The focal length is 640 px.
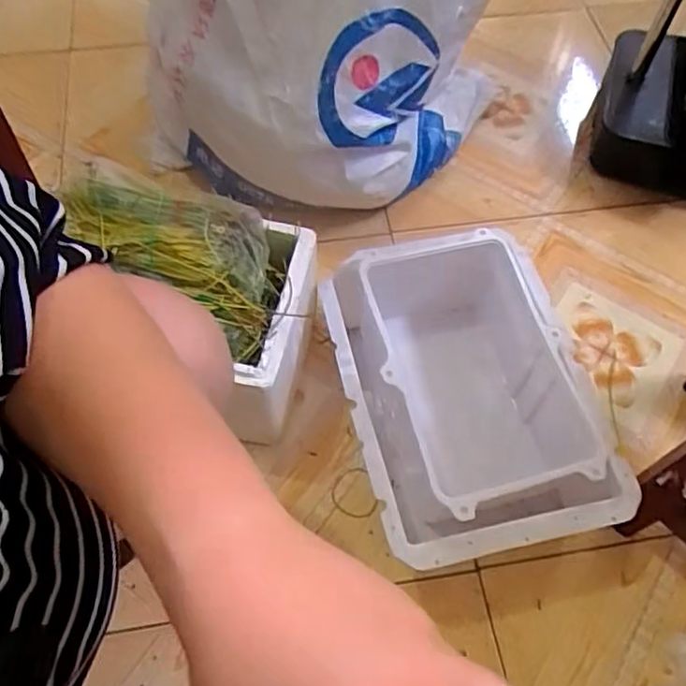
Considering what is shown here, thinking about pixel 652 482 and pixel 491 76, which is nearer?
pixel 652 482

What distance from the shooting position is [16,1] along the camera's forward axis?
1264 mm

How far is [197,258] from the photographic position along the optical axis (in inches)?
26.77

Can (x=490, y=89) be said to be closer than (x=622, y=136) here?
No

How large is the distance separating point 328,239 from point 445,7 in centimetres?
36.8

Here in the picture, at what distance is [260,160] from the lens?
33.50 inches

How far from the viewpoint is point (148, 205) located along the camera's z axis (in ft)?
2.36

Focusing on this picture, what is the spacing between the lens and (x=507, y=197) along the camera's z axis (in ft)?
3.35

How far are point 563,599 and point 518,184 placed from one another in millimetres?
625

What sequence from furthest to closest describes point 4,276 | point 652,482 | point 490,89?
point 490,89 > point 652,482 > point 4,276

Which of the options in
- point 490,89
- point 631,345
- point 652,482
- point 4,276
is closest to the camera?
point 4,276

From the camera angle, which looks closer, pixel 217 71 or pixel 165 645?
pixel 165 645

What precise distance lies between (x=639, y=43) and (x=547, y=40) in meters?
0.20

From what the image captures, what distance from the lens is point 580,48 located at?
1.20m

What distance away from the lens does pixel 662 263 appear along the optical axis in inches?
37.82

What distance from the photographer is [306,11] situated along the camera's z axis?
74.5cm

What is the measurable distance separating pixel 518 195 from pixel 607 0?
0.57 m

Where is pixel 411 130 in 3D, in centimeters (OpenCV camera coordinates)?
(9.1, -28.3, 85.5)

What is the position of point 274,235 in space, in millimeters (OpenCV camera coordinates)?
(-80, -126, 752)

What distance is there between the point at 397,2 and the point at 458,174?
0.36 m

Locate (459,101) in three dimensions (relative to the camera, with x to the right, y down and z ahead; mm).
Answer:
(196, -404, 1074)

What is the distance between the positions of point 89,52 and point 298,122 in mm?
611

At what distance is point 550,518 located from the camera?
0.65 meters
